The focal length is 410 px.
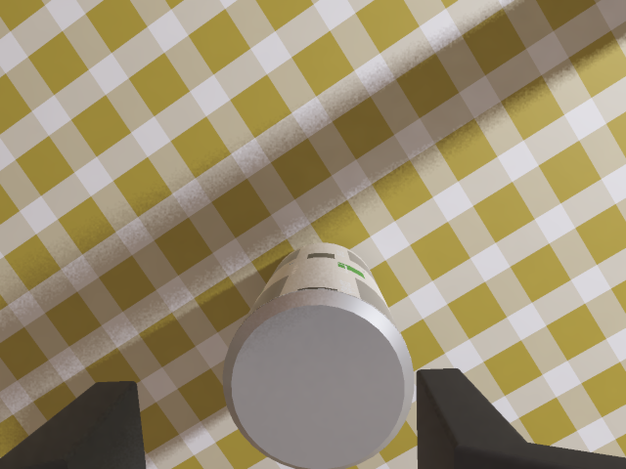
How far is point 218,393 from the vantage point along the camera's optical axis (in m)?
0.269

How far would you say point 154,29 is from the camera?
24.3 cm

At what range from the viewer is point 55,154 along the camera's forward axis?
10.00 inches

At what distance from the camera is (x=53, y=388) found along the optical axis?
0.273 m

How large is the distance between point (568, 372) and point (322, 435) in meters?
0.199

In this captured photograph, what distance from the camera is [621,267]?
0.816 ft

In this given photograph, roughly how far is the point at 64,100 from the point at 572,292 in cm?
33.3

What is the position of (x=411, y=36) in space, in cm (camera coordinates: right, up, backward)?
(5.7, 11.5, -23.8)

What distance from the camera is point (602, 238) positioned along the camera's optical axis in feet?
0.811

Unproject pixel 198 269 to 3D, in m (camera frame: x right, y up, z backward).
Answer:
(-0.073, -0.022, -0.259)

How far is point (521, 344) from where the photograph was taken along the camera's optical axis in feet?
0.843

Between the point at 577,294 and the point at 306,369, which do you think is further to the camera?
the point at 577,294

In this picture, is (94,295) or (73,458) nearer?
(73,458)

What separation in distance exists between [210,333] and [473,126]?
207 mm

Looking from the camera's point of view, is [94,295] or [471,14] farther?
[94,295]

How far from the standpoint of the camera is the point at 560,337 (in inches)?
10.05

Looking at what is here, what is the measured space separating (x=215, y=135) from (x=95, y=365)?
0.560ft

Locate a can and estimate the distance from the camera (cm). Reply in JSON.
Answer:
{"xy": [319, 363], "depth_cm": 13.6}
